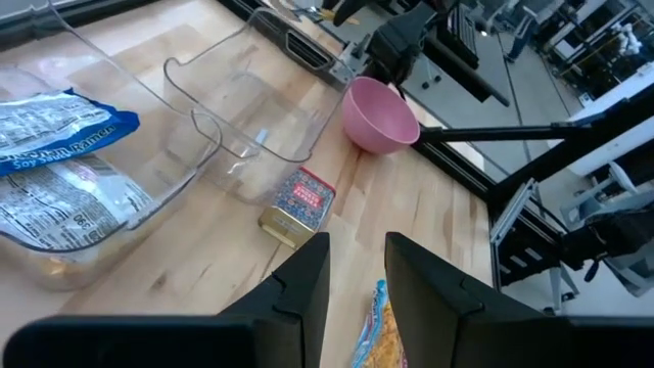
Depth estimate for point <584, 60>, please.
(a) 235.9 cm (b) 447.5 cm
(b) 447.5 cm
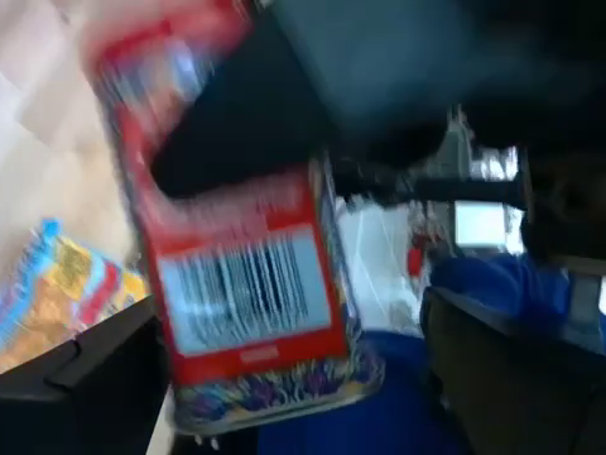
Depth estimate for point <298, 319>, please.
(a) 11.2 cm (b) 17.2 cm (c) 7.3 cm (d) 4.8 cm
(c) 7.3 cm
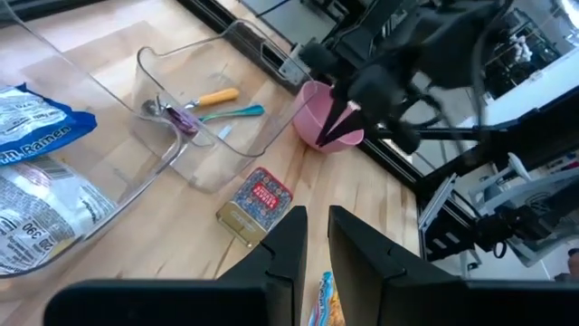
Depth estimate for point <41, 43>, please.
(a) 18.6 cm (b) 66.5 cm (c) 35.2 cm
(c) 35.2 cm
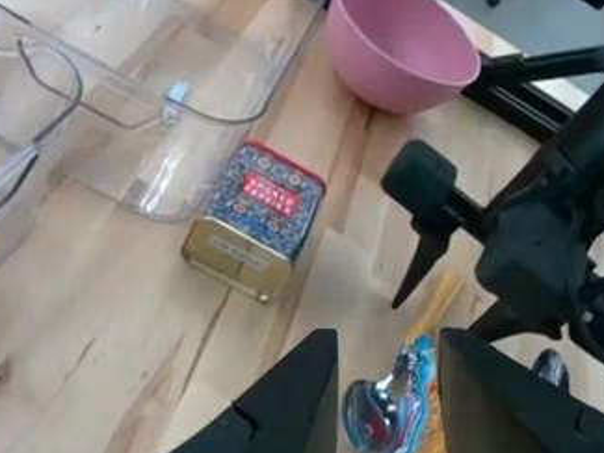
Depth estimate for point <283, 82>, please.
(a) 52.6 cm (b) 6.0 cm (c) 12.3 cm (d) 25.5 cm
(a) 52.6 cm
